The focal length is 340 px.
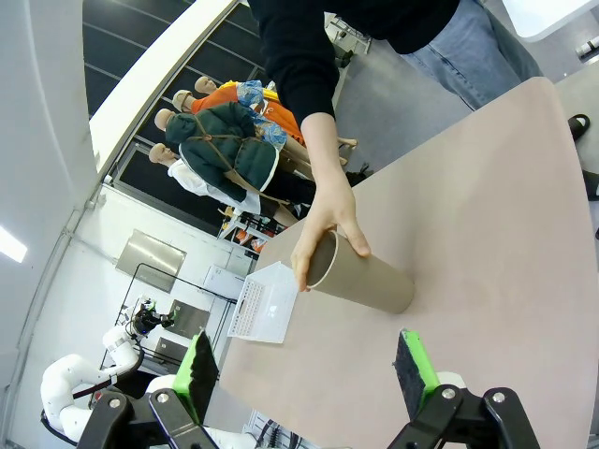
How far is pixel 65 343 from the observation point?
10.663 ft

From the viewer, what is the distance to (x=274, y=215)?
2.76 m

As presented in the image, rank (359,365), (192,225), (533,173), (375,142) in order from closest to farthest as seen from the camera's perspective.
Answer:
(533,173) → (359,365) → (375,142) → (192,225)

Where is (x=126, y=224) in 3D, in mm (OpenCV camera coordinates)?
(-2280, -157, 4040)

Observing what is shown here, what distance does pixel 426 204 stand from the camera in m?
0.56

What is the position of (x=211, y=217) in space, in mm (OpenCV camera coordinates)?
(-1242, -266, 4545)

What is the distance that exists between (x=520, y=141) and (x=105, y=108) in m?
4.85

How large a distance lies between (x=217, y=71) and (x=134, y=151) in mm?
1852

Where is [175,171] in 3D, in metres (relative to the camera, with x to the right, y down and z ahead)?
(-0.932, -0.482, 2.366)

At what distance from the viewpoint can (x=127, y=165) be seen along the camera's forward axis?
166.66 inches

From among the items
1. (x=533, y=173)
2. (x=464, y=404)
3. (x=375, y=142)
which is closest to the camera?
(x=464, y=404)

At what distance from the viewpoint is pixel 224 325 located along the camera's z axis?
4.18 m

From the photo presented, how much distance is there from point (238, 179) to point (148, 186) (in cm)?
265.8

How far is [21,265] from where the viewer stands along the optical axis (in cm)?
249.1

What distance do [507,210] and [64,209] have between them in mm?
4047

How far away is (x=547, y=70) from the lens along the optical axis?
1232 millimetres

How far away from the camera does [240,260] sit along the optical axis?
178.67 inches

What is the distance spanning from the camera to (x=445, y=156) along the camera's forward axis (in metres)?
0.57

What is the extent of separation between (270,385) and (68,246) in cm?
402.3

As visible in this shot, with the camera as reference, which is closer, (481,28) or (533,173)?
(533,173)

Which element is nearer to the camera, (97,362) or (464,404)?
(464,404)

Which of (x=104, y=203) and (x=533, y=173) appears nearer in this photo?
(x=533, y=173)

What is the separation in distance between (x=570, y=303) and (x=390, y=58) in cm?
366.3
